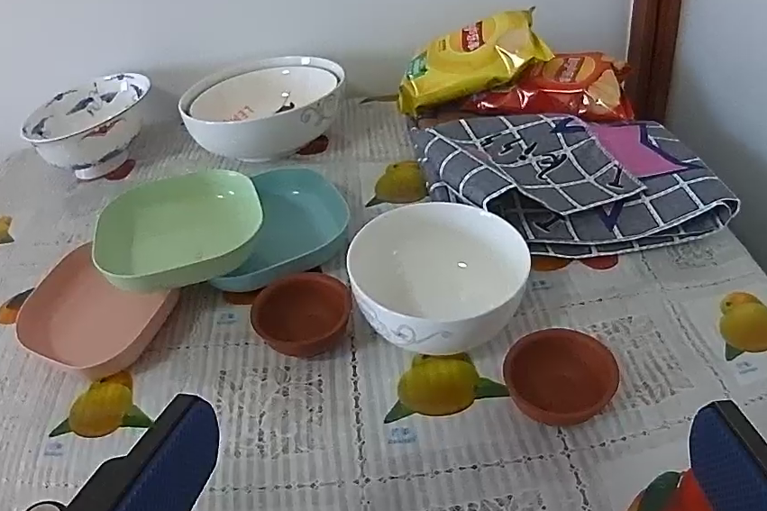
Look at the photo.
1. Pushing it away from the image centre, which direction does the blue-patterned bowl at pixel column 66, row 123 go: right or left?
left
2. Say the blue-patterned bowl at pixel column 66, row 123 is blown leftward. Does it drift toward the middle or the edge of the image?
the edge
